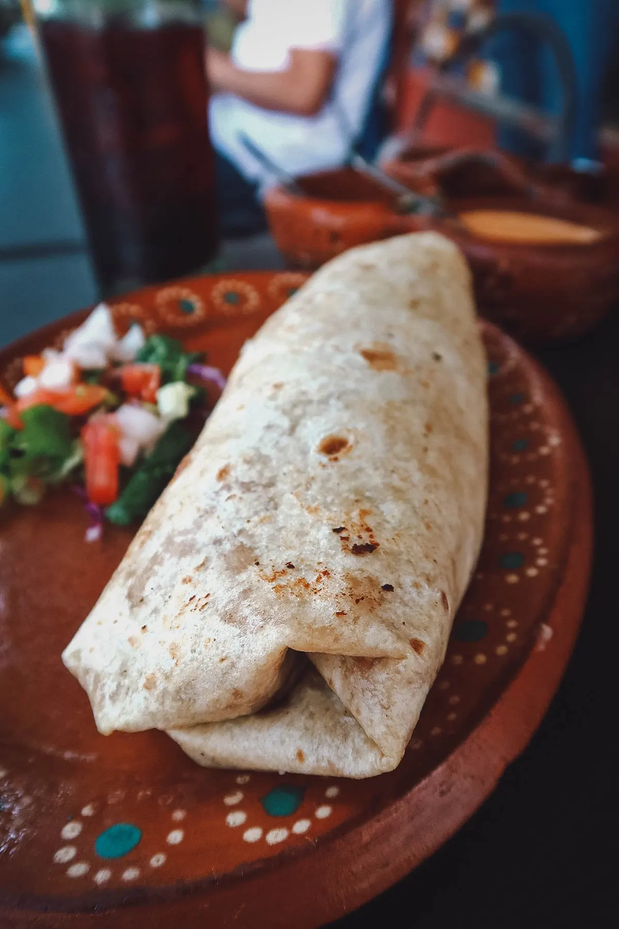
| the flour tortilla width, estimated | 3.3 inches |
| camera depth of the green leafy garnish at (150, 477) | 10.5 inches |
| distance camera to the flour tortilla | 7.8 inches |
